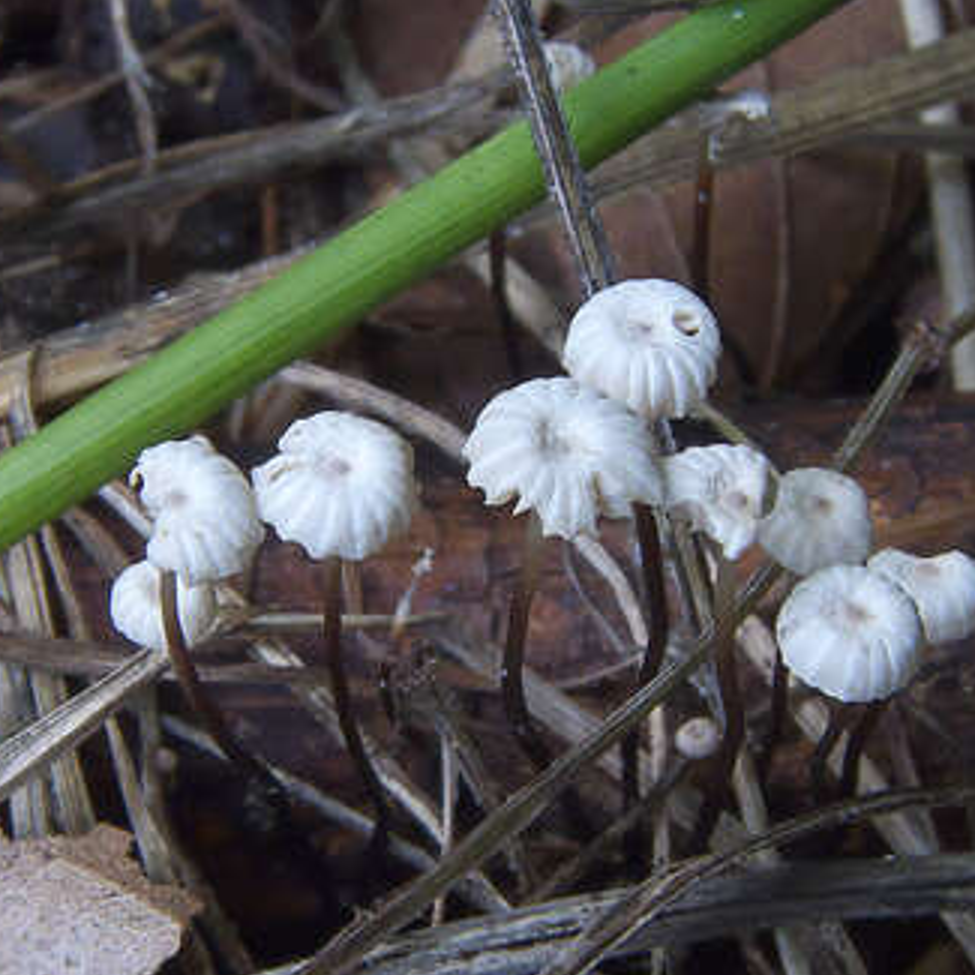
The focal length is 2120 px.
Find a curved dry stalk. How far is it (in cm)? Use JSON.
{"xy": [349, 715], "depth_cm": 9.9}
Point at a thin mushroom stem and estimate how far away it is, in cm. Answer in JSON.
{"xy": [646, 655], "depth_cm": 9.9}
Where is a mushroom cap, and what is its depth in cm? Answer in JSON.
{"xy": [562, 454], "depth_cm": 8.6}
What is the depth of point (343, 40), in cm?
14.5
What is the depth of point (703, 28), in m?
0.103
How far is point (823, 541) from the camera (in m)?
0.091
